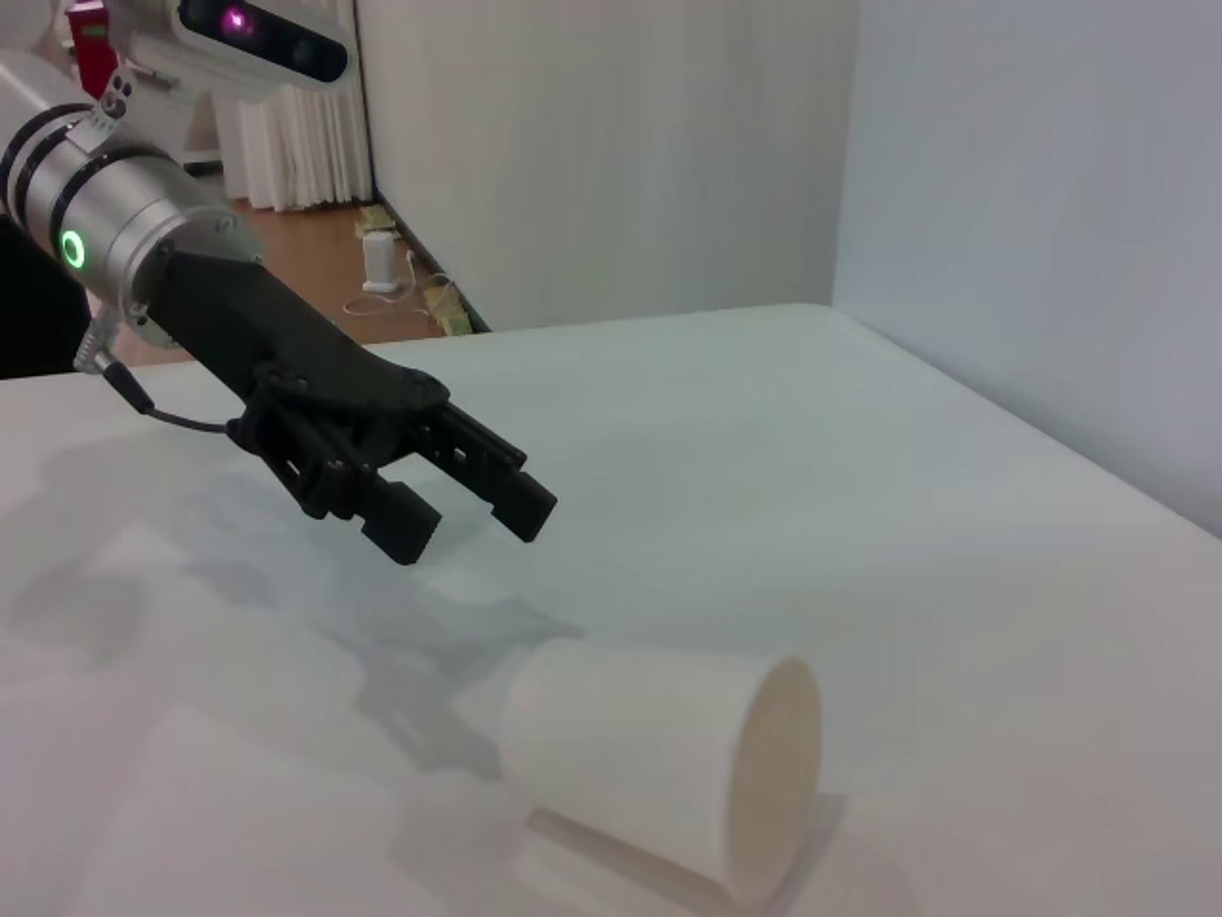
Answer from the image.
<question>How far does the white paper cup at [680, 755] extend at its longest? Use a full sentence.</question>
<answer>Along its longest axis, the white paper cup at [680, 755] measures 9.3cm.</answer>
<question>The white paper cup at [680, 755] width? Use a full sentence.</question>
<answer>Width-wise, the white paper cup at [680, 755] comes in at 5.4cm.</answer>
